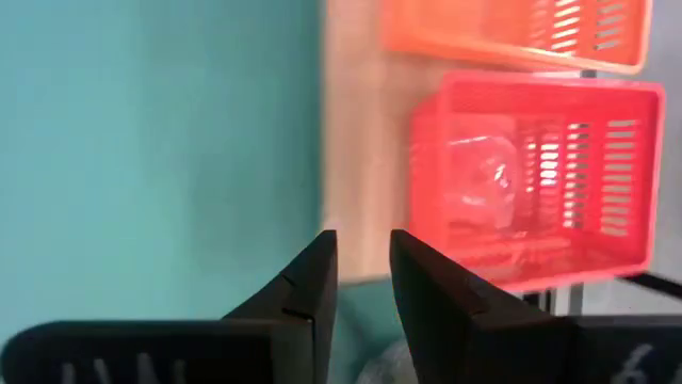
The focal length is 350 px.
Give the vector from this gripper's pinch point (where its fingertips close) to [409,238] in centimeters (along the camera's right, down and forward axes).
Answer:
(0.9, -0.6, -1.1)

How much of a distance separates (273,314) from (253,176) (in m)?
0.185

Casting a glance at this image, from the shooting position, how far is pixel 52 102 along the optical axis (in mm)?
199

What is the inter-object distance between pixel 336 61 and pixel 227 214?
12.1 cm

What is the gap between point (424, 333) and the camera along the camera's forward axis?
3.03 inches

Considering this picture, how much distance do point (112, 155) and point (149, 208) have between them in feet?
0.127

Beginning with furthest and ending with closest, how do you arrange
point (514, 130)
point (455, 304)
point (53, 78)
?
point (514, 130) → point (53, 78) → point (455, 304)

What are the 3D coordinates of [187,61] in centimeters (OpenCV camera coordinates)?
(-9.6, -8.3, 21.8)

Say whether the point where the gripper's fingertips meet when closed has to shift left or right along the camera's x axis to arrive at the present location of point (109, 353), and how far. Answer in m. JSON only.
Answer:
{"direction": "left", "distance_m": 0.034}

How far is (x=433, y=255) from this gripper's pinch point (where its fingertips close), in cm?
2.8

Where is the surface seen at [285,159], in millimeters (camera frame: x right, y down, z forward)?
(-37, -23, 242)

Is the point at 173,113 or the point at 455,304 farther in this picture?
the point at 173,113

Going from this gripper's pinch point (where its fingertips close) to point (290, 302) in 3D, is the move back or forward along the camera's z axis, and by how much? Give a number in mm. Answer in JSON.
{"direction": "back", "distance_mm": 45}

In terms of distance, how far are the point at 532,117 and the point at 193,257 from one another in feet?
0.847

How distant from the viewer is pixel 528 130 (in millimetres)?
254

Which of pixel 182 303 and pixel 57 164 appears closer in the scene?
pixel 57 164

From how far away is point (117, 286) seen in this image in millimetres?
218

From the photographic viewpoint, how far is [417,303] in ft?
0.263

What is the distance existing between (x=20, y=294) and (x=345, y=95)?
0.225m

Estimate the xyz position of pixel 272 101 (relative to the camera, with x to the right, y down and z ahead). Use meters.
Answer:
(-0.045, -0.062, 0.236)

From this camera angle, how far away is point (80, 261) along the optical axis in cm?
21.1

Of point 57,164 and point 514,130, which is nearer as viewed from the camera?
point 57,164

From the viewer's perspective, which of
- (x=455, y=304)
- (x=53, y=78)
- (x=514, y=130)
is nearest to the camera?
(x=455, y=304)

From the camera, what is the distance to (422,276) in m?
0.076

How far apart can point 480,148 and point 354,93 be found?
10.1cm

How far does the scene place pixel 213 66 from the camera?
0.223m

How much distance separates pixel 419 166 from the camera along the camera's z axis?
223mm
